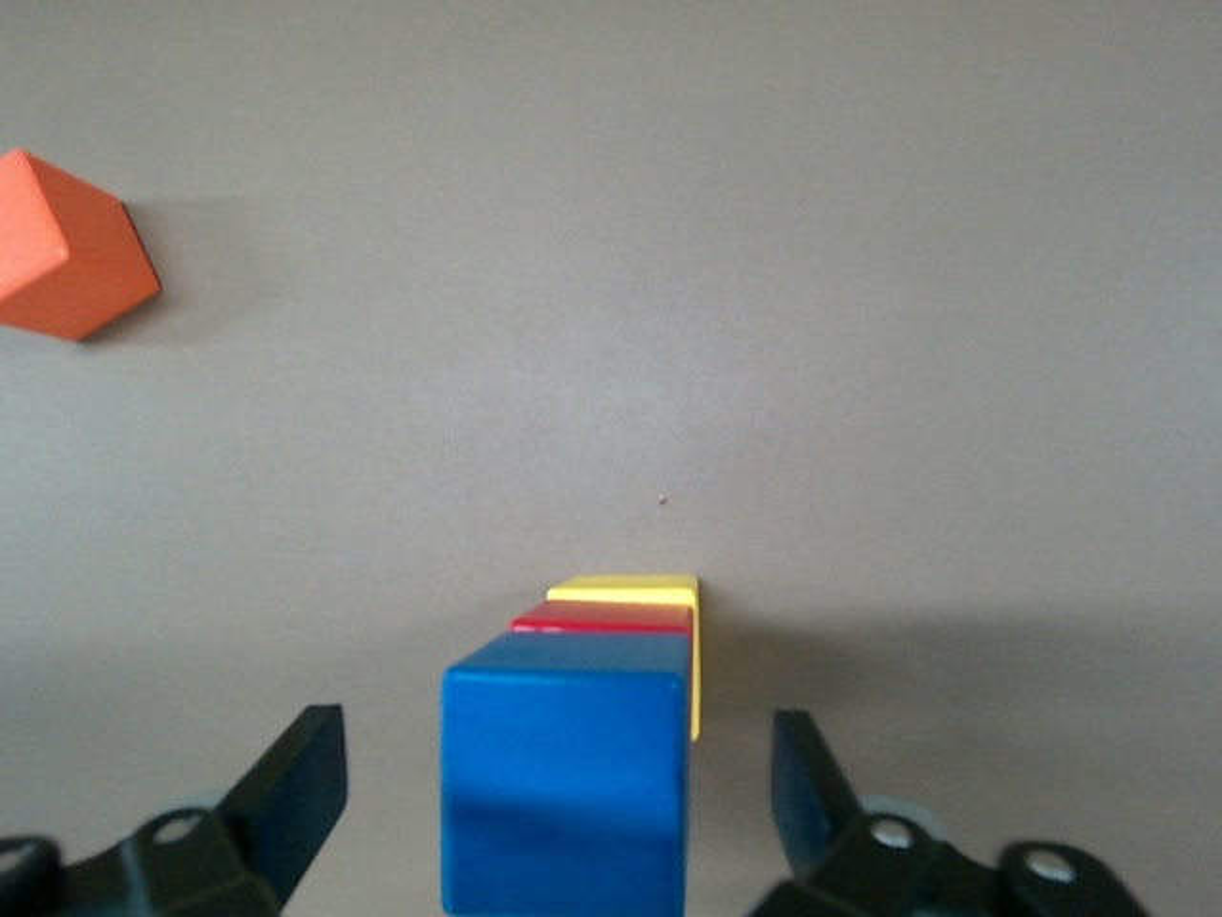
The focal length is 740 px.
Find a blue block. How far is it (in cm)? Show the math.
Position in the image: (566, 726)
Edges: (441, 773), (685, 776)
Apparent size = √((685 - 441)² + (776 - 773)²) = 244 px
Physical size ≈ 4.5 cm
Distance from the camera = focal length · physical size / apparent size = 740 · 4.5 / 244 = 13.6 cm
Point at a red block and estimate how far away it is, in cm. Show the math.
Position in the image: (554, 616)
Edges: (520, 615), (692, 621)
Apparent size = √((692 - 520)² + (621 - 615)²) = 172 px
Physical size ≈ 4.6 cm
Distance from the camera = focal length · physical size / apparent size = 740 · 4.6 / 172 = 19.8 cm
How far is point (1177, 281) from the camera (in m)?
0.271
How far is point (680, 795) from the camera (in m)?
0.133
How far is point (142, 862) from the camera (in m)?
0.100
